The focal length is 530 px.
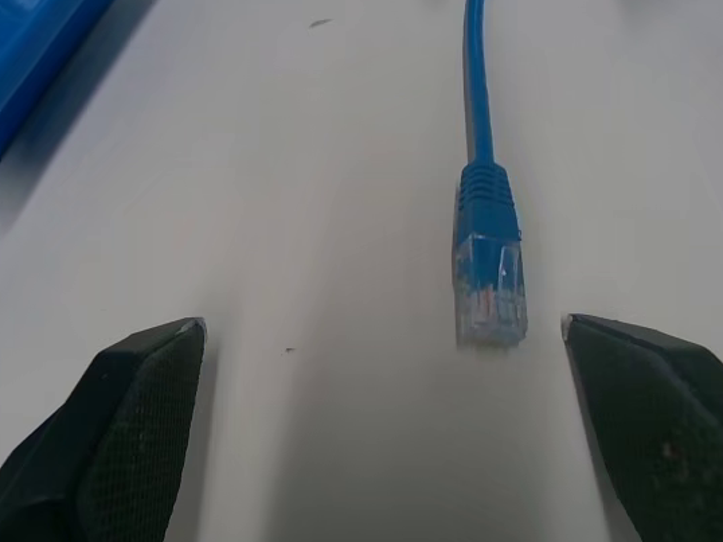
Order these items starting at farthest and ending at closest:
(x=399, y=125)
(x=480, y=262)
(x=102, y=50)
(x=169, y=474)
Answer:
(x=102, y=50)
(x=399, y=125)
(x=480, y=262)
(x=169, y=474)

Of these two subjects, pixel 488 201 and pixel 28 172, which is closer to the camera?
pixel 488 201

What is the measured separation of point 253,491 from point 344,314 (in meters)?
0.039

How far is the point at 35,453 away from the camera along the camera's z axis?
0.059 meters

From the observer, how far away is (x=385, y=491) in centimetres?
9.3

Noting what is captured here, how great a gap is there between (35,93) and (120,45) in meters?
0.032

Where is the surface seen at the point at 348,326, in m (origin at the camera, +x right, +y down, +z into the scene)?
(-0.003, 0.012, 0.110)

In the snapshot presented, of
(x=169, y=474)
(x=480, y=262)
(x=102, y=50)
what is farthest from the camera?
(x=102, y=50)

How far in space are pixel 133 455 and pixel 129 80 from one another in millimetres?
134

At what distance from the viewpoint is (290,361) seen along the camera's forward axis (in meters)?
0.108

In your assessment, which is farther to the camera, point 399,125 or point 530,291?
point 399,125

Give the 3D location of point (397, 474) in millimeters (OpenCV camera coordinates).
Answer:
(6, 37, 94)

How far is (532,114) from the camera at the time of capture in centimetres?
13.2

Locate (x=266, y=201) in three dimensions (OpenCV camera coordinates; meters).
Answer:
(-0.023, -0.017, 0.130)

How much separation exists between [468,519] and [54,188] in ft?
0.438

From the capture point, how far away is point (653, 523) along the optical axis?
2.89 inches

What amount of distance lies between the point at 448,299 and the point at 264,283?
1.60 inches

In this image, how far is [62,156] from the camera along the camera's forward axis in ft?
0.491

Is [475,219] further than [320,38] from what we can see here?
No

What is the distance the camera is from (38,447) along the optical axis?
5.9 cm

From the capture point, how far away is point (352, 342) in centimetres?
10.8

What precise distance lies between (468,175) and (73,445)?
0.090 m

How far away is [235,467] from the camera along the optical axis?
0.098m
